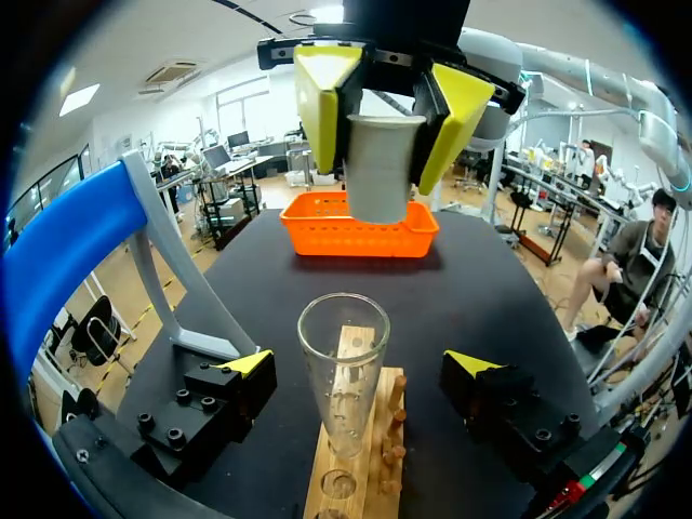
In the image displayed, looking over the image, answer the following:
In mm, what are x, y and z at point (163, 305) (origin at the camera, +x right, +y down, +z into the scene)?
(-258, 46, 223)

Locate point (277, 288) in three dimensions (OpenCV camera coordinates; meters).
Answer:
(-0.137, 0.030, 0.377)

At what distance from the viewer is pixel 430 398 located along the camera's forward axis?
22.3 centimetres

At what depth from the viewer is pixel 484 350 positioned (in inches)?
10.51

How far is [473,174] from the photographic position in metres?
3.826

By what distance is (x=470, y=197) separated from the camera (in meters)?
3.141

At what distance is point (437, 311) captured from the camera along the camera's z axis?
12.98 inches

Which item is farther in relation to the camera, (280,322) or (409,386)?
(280,322)

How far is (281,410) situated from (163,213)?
235mm

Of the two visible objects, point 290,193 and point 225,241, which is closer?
point 225,241

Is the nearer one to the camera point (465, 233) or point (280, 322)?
point (280, 322)

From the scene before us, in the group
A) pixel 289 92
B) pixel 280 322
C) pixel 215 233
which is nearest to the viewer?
pixel 280 322

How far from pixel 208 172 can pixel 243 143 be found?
13.533 ft

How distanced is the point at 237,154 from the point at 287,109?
151.7 cm

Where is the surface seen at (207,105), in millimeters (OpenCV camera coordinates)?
(-3940, -4347, 3846)

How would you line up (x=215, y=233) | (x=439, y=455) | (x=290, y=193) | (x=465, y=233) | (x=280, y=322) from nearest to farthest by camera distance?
(x=439, y=455)
(x=280, y=322)
(x=465, y=233)
(x=215, y=233)
(x=290, y=193)

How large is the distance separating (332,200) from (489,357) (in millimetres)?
448

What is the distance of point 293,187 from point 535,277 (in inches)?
141.05

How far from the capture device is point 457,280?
387 millimetres

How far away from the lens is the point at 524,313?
312mm

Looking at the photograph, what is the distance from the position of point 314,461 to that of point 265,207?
3.130 metres

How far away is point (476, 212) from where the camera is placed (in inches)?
90.69

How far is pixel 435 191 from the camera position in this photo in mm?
1738
